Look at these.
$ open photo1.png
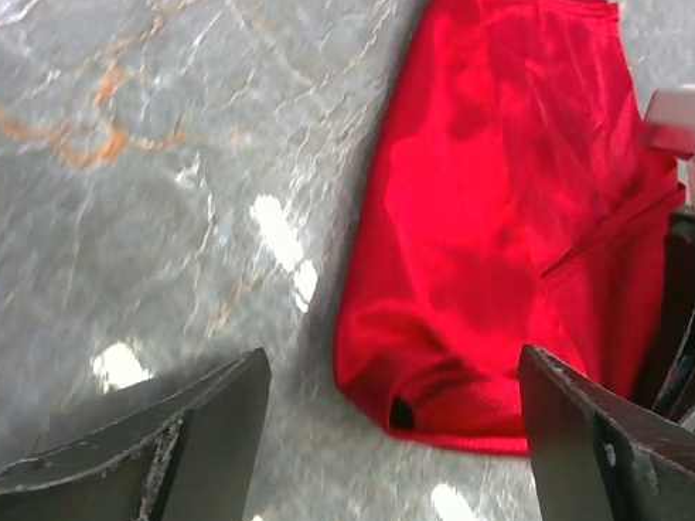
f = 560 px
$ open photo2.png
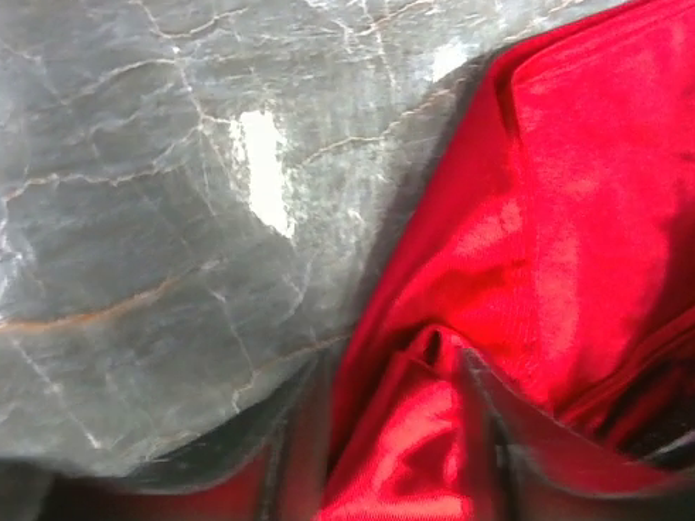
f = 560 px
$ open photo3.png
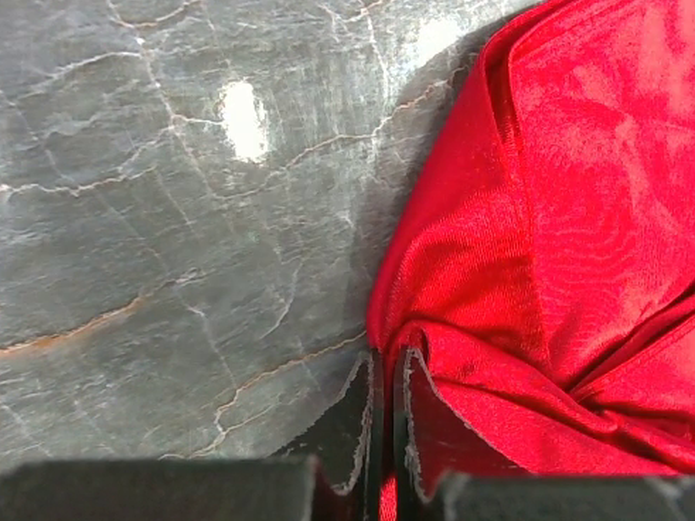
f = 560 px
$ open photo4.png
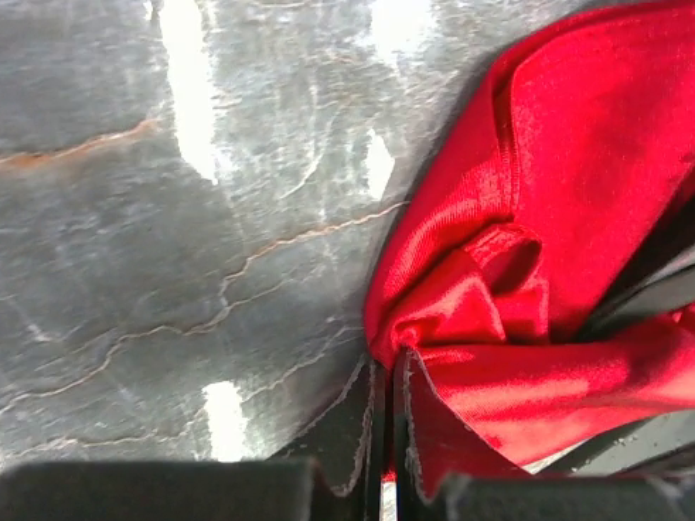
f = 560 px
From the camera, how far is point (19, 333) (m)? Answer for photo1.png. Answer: Approximately 0.12 metres.
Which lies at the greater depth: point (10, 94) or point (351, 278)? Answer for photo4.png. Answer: Farther: point (351, 278)
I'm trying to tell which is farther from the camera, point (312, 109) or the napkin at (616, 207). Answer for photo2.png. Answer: The napkin at (616, 207), I'd say.
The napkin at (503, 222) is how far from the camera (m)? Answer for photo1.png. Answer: Looks like 0.23 metres.
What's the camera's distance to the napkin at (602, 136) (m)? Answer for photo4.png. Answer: About 0.15 metres.
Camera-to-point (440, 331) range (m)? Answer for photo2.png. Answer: It's 0.16 metres away.
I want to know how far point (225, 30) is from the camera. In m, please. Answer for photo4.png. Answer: Estimated at 0.09 metres.
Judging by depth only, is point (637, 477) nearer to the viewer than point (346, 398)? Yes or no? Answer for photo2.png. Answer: yes
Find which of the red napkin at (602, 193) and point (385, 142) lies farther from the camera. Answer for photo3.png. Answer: The red napkin at (602, 193) is deeper.
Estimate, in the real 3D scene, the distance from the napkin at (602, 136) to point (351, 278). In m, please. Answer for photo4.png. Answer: Somewhere around 0.08 metres.
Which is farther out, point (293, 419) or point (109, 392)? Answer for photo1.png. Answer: It's point (293, 419).
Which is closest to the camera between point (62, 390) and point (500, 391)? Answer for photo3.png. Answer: Should be point (62, 390).
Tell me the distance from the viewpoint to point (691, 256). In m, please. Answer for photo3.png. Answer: Maybe 0.21 metres.
